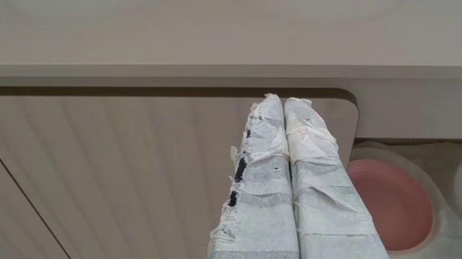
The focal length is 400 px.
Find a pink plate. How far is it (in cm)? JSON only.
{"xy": [392, 193], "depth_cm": 75.3}
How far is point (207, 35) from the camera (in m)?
0.39
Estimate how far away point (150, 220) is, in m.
0.52
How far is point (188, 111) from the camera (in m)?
0.38
